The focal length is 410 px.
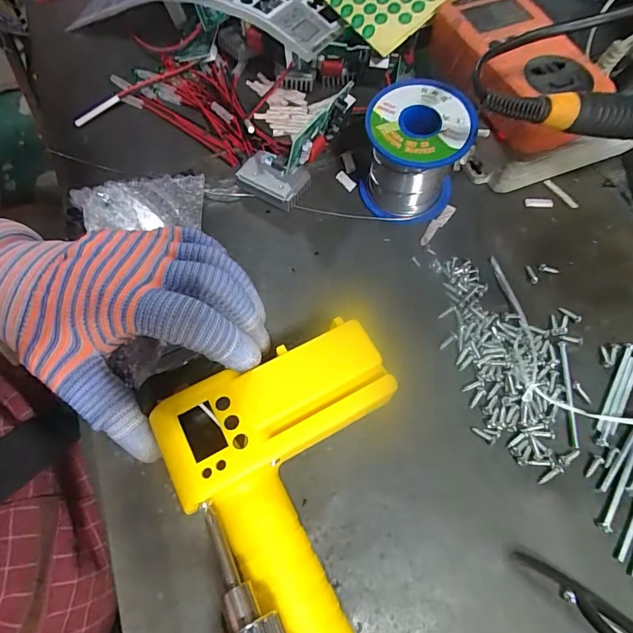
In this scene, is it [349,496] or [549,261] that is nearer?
[349,496]

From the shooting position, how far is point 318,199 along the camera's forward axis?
301 millimetres

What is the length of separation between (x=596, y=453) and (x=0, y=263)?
0.33 metres

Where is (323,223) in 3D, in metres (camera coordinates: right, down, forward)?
(0.005, -0.066, 0.295)

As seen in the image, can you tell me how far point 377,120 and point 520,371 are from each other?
0.576 ft

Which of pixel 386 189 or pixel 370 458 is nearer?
pixel 370 458

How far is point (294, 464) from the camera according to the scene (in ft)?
0.75

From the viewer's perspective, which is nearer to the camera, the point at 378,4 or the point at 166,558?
the point at 166,558

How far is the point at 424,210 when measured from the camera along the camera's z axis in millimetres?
294

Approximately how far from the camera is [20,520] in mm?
244

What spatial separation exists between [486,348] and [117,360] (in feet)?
0.71

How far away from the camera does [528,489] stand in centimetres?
22.7

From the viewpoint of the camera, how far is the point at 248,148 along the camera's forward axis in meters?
0.32

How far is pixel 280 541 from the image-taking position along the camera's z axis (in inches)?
7.23

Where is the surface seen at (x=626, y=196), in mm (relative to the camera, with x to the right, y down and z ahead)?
(233, -90, 310)

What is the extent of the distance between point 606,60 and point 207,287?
0.30 metres

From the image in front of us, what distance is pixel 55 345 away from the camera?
0.20 m

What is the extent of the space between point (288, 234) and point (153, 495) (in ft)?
0.59

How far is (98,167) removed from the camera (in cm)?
31.5

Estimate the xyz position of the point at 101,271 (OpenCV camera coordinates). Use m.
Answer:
(-0.100, -0.021, 0.193)

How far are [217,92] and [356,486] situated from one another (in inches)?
12.52

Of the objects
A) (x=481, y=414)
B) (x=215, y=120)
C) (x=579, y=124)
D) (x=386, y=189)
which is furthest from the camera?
(x=215, y=120)

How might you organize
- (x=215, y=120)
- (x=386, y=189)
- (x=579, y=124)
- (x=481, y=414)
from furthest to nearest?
(x=215, y=120), (x=386, y=189), (x=481, y=414), (x=579, y=124)
